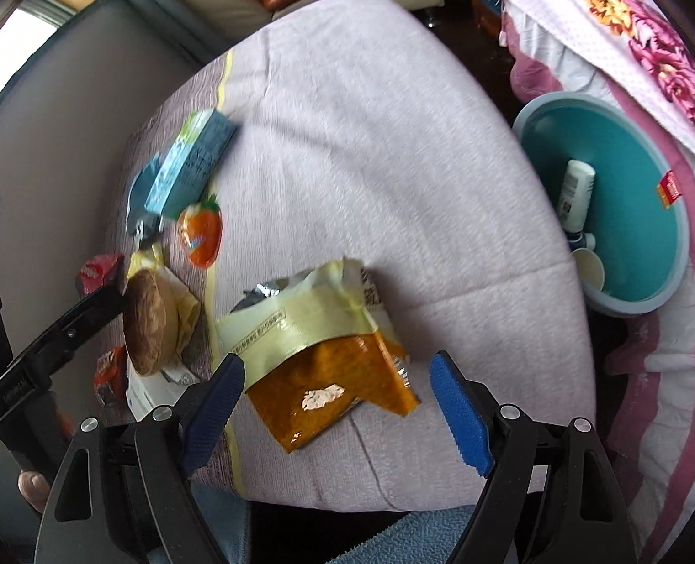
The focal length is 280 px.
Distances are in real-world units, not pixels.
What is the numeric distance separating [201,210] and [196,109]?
0.718ft

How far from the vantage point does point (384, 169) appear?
18.0 centimetres

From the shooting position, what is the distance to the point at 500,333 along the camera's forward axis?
0.450 feet

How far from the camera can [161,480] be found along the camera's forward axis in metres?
0.042

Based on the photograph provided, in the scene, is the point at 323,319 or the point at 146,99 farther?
the point at 146,99

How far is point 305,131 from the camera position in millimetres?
213

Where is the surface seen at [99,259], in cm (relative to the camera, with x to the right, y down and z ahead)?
(-35.8, -3.4, 28.8)

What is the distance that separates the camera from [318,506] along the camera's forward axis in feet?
0.498

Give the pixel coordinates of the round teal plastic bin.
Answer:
[635, 303]

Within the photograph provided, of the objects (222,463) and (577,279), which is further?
(222,463)

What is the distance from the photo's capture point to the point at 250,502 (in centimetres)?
17.3

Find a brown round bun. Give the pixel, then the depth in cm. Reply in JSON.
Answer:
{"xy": [145, 321], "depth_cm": 21.5}

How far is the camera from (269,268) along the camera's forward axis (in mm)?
199

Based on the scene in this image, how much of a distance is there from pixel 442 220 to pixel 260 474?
0.222 metres

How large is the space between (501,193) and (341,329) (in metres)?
0.126

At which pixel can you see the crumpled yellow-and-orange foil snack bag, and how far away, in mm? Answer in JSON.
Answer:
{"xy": [323, 340], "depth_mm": 121}

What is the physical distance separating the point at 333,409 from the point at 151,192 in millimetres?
274

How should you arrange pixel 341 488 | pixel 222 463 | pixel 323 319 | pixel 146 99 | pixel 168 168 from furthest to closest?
pixel 146 99, pixel 168 168, pixel 222 463, pixel 341 488, pixel 323 319

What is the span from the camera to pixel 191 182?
234mm

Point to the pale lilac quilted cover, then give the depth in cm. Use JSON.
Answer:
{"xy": [365, 140], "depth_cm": 19.0}

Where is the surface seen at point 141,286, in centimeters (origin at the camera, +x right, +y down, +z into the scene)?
(-20.3, 0.4, 22.4)
